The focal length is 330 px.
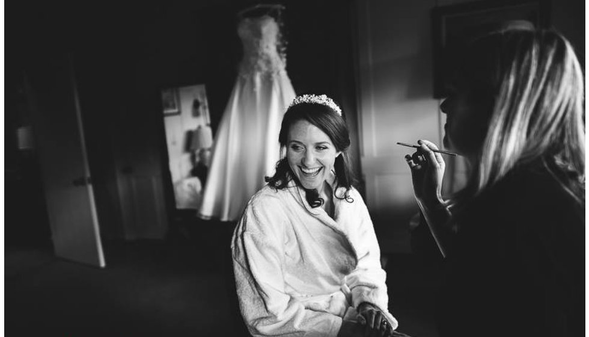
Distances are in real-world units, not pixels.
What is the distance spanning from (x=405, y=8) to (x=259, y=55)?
4.08 ft

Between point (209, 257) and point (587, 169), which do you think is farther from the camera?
point (209, 257)

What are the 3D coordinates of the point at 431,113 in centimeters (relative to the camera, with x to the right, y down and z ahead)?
(107, -43, 262)

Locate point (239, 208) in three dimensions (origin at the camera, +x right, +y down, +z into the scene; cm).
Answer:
(-36, 26, 220)

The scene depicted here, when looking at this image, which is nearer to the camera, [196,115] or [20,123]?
[196,115]

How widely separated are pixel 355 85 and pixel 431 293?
1653mm

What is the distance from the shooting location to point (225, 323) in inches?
89.8

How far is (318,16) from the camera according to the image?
8.10 ft

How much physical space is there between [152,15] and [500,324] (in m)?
3.66

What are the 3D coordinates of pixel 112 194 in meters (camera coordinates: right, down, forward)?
(-2.05, 0.29, 3.77)

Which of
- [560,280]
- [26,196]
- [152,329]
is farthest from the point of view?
[26,196]

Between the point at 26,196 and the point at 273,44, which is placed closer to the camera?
the point at 273,44

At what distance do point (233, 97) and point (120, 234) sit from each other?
104 inches

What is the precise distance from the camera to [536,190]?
1.77 feet

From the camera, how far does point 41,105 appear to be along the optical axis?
307 cm

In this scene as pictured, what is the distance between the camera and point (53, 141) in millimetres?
3094

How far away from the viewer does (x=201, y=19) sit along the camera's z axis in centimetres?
286

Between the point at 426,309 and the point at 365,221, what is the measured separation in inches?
55.6

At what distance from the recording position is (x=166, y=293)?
8.73ft

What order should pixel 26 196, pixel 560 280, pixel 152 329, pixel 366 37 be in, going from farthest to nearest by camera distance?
pixel 26 196
pixel 366 37
pixel 152 329
pixel 560 280

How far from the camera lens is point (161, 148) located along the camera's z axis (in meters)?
3.37

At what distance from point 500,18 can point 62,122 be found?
363cm

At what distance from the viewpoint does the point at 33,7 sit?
3213 millimetres
